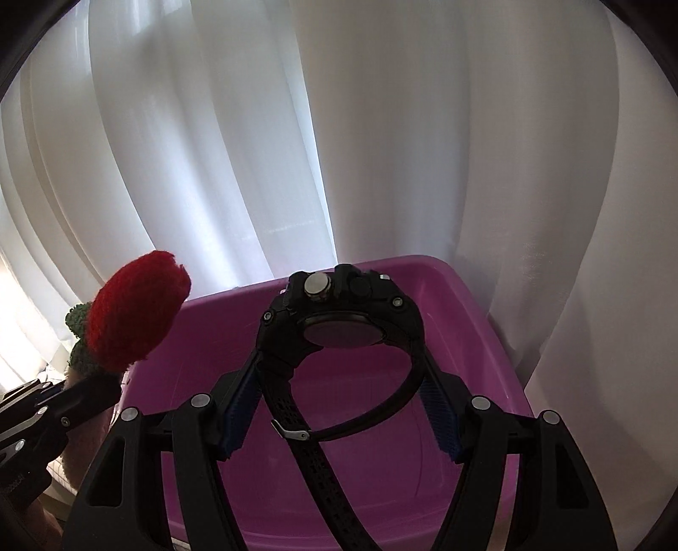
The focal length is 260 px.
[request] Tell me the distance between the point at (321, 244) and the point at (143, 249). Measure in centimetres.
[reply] 27.1 centimetres.
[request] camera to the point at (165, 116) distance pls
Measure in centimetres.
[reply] 20.1 centimetres.
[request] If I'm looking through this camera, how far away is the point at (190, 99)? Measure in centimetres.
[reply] 19.7 centimetres.
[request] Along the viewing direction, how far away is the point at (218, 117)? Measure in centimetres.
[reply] 19.3 centimetres.
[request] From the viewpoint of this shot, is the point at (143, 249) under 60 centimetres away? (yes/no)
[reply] Yes.
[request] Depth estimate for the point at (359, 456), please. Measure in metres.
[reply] 0.294 metres.
